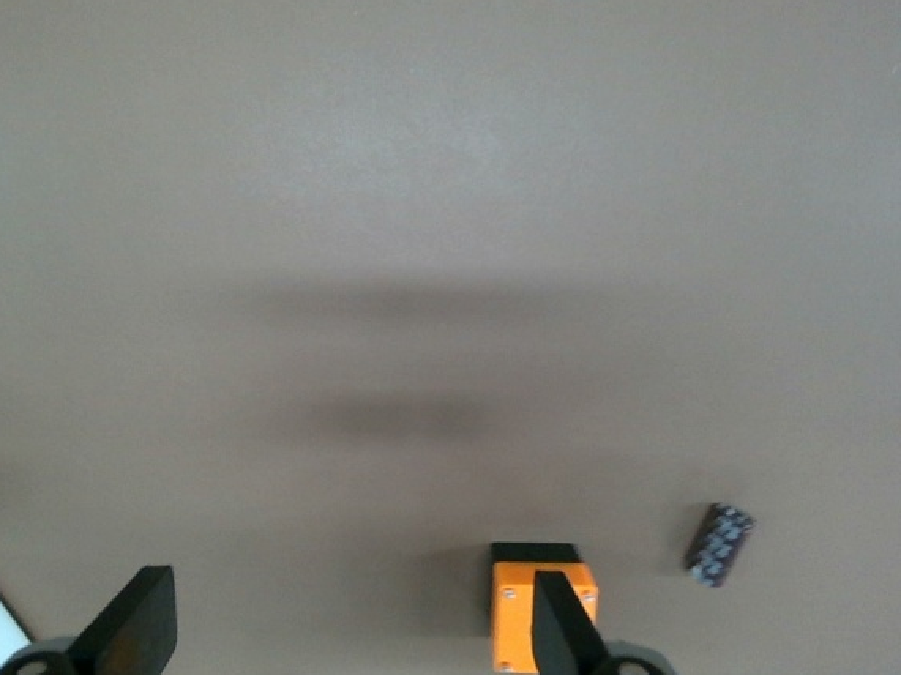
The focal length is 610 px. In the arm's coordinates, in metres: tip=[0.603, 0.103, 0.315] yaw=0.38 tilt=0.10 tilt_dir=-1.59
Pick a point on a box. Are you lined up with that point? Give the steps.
Box: at (513, 622)
Spot straight below the gripper: (398, 355)
Error right in the picture ≈ 0.088 m
Error up in the picture ≈ -0.197 m
Picture right, in the arm's axes = (cos(yaw), sin(yaw)) = (cos(0.38), sin(0.38)) = (0.929, 0.371)
Picture up, in the arm's axes = (-sin(yaw), cos(yaw)) = (-0.371, 0.929)
Move = error right × picture right + error up × picture up = 0.088 × (0.929, 0.371) + (-0.197) × (-0.371, 0.929) = (0.155, -0.150) m
Target = tip + move = (0.603, 0.103) + (0.155, -0.150) = (0.758, -0.047) m
Distance to move = √(0.155² + (-0.150)²) = 0.216 m
Lined up (within 0.02 m)? 0.216 ≥ 0.02, so no
